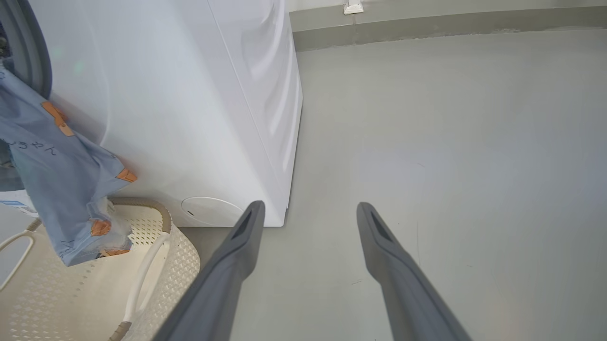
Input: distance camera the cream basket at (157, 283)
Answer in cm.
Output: 29.3 centimeters.
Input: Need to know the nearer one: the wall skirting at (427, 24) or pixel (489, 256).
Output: Pixel (489, 256).
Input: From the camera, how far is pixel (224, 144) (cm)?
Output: 26.5 centimeters.
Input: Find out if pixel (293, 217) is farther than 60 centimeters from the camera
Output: No.
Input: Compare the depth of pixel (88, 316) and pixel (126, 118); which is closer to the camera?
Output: Pixel (126, 118).
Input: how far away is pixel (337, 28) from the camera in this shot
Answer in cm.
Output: 78.1 centimeters.
